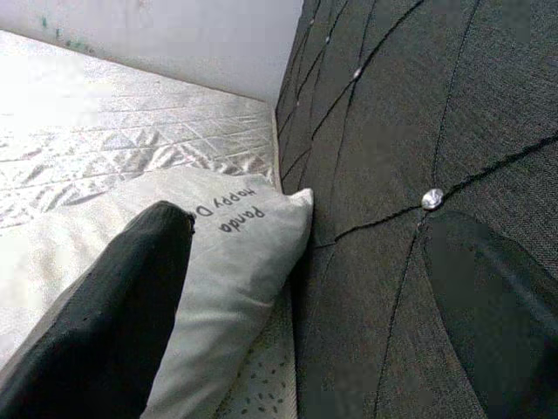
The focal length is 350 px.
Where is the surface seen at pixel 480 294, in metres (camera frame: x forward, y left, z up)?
(0.076, -0.042, -0.019)

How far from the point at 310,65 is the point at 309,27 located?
7.43 inches

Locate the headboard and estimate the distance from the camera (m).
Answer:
(392, 175), 0.339 m

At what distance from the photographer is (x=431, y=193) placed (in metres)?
0.276

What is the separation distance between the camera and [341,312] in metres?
0.383

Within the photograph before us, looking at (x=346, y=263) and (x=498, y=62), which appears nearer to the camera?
(x=498, y=62)

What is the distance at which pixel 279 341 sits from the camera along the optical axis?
0.513 m

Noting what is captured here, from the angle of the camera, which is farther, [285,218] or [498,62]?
[285,218]

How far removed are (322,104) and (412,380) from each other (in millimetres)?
499

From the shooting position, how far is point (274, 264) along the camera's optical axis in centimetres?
46.5

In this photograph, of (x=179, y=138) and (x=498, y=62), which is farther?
(x=179, y=138)

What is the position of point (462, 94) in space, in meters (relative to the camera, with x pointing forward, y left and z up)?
(0.268, -0.136, 0.083)

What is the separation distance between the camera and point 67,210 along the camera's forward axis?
42.1 cm

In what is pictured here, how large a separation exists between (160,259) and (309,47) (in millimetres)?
901

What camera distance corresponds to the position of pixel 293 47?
1142 millimetres

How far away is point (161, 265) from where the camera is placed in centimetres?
7.8

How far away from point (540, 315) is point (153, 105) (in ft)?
3.555

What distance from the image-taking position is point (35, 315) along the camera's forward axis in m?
0.292

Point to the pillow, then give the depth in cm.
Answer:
(218, 254), 40.2 cm
